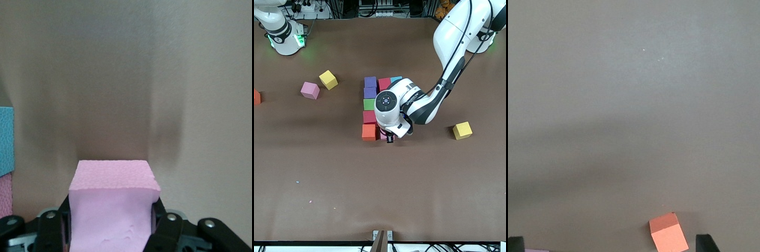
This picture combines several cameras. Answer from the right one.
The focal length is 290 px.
approach-axis distance from the fingertips to the loose orange cube @ x=668, y=235 - 15.6 inches.
the loose orange cube @ x=668, y=235 horizontal offset from tool tip - 3.5 inches to the right.
